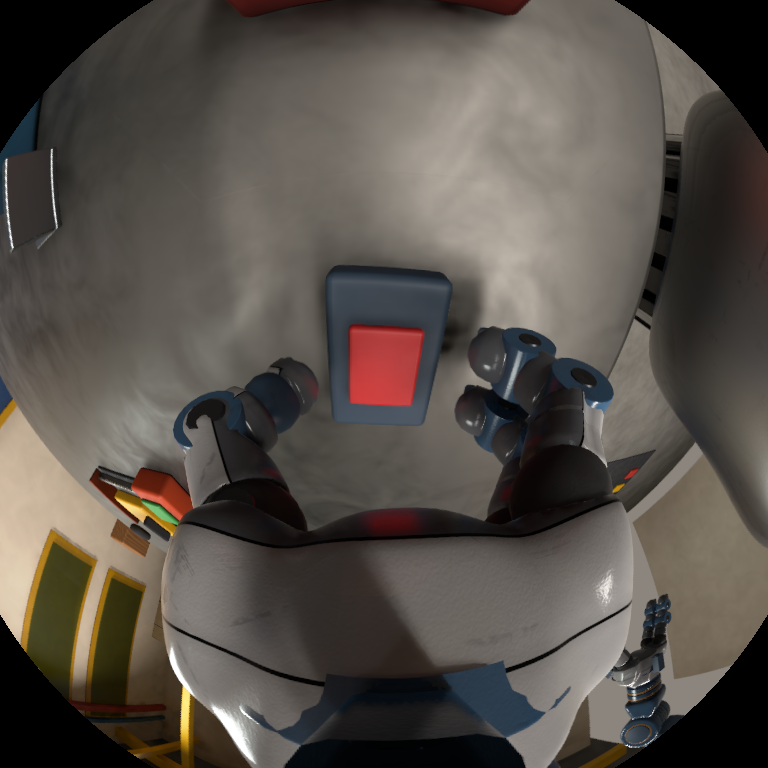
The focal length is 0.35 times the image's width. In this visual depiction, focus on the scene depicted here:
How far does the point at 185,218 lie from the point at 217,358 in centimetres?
8.0

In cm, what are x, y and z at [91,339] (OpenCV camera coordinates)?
(-22.6, -3.4, 11.7)

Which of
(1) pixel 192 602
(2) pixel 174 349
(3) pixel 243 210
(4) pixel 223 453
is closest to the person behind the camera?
(1) pixel 192 602

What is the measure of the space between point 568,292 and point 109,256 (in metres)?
0.260

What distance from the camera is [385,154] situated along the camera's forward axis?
7.8 cm

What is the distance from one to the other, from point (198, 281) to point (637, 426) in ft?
8.810

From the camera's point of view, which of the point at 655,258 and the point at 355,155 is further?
the point at 655,258

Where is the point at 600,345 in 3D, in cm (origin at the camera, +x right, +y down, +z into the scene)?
(13.5, -2.4, 13.0)

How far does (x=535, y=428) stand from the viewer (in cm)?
6.0

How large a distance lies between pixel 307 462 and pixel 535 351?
6.75 inches

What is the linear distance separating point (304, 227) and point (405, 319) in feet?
0.190

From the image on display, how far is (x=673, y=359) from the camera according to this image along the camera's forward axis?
13.2cm

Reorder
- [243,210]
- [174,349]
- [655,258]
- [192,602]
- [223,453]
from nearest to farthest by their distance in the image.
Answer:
[192,602]
[223,453]
[243,210]
[174,349]
[655,258]

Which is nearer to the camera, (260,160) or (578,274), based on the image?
(260,160)

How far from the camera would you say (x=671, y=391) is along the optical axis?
0.464 ft

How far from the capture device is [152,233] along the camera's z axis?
86mm

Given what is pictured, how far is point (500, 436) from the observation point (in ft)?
0.319

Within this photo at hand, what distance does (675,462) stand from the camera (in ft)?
7.270

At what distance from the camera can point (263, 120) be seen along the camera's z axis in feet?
0.208

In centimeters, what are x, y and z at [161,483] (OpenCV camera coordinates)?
(-23.9, 10.7, 20.7)

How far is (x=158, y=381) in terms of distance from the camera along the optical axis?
144 mm

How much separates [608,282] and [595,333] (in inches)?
1.29

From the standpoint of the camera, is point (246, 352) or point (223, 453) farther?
point (246, 352)
